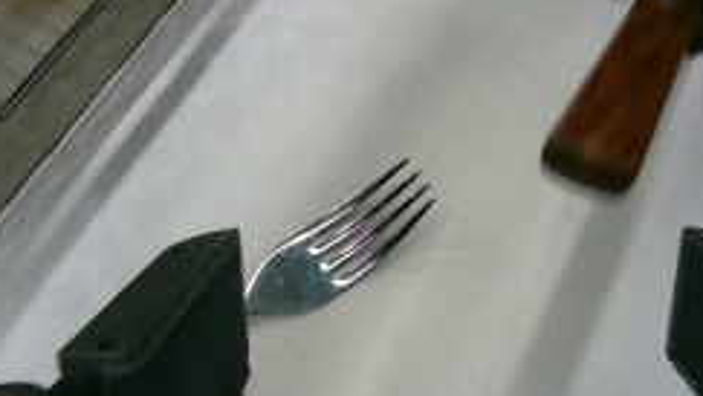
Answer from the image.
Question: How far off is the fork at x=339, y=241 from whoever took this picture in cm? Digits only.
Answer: 20.5

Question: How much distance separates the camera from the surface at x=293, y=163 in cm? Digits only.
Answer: 21.4

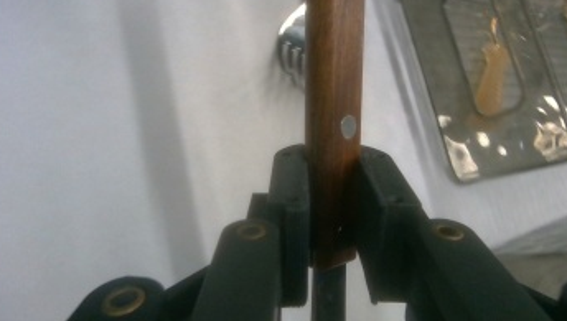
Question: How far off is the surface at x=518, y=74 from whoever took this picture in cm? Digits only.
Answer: 18.2

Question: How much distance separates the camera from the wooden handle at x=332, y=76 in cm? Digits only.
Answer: 8.0

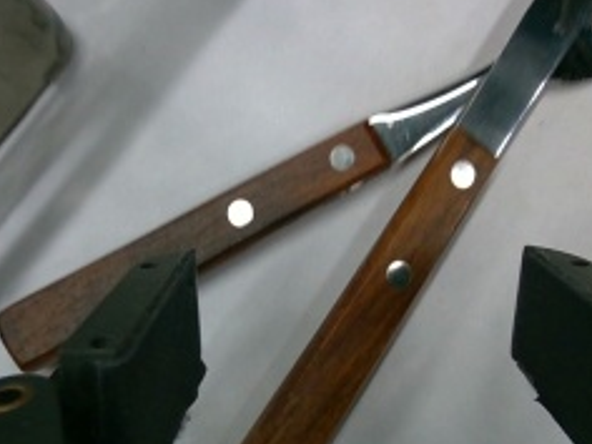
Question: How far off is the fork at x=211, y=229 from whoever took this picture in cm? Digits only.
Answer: 12.5

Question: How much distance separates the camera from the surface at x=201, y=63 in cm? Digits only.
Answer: 14.1

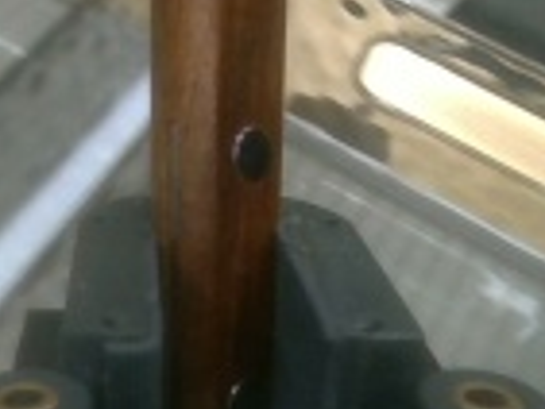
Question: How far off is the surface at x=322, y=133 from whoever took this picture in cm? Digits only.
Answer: 33.3

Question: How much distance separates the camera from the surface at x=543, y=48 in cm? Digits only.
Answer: 146.0

